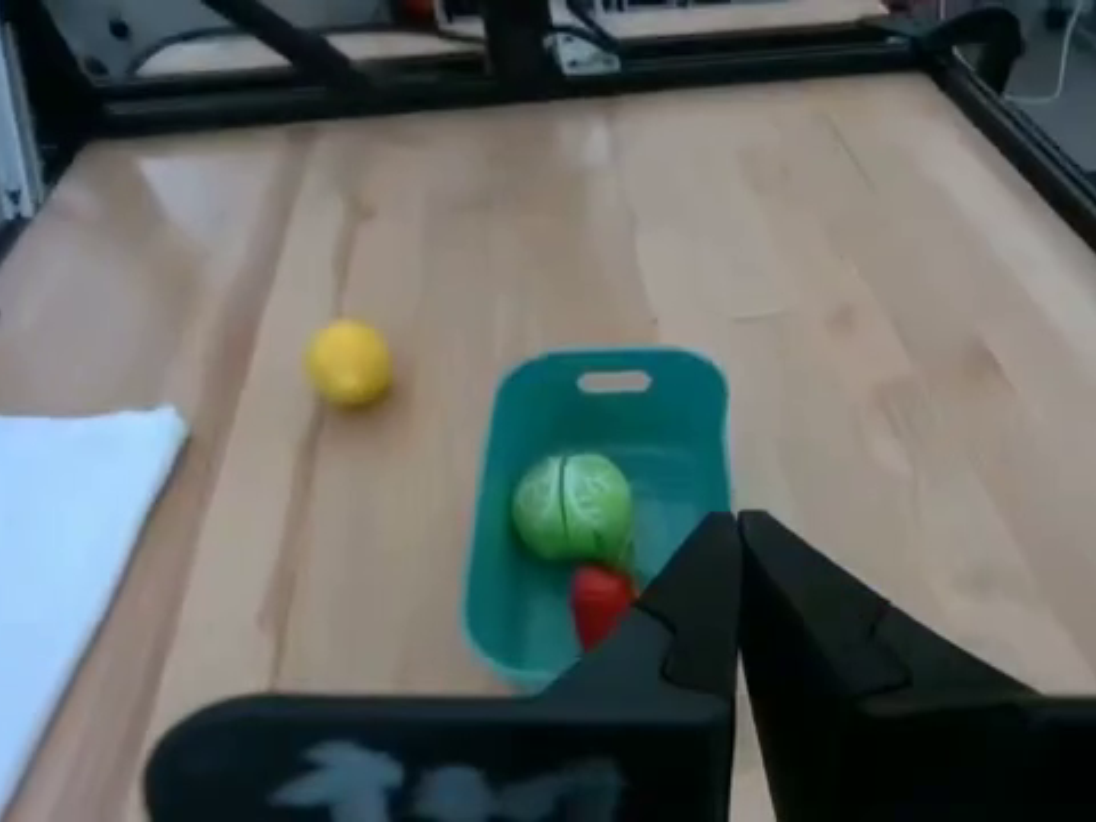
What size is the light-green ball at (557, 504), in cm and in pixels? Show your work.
Real span: about 5.1 cm
Endpoints: (511, 496), (631, 517)
Apparent span = sqrt((631 - 511)^2 + (517 - 496)^2) = 122 px
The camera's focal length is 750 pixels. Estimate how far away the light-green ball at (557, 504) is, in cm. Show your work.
Distance = focal length * real span / apparent span = 750 * 5.1 / 122 = 31.4 cm
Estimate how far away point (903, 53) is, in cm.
65.7
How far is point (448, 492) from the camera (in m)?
0.359
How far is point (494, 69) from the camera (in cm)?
61.1
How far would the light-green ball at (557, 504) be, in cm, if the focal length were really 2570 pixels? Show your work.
Distance = focal length * real span / apparent span = 2570 * 5.1 / 122 = 107.4 cm
